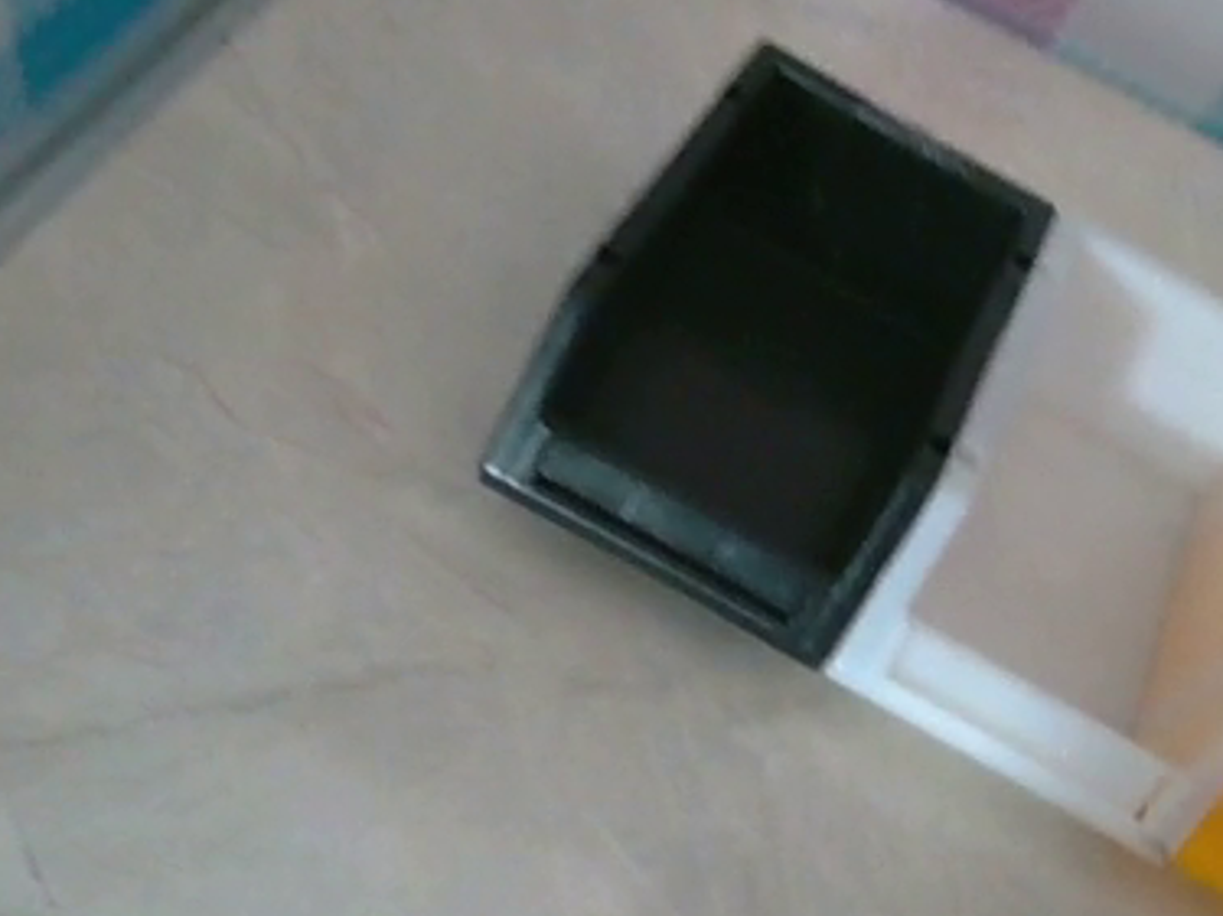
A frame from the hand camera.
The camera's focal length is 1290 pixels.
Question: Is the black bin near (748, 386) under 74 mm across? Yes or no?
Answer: No

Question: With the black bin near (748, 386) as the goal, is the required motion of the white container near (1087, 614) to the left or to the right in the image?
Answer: left

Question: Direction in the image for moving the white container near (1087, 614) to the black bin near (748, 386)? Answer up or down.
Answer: up

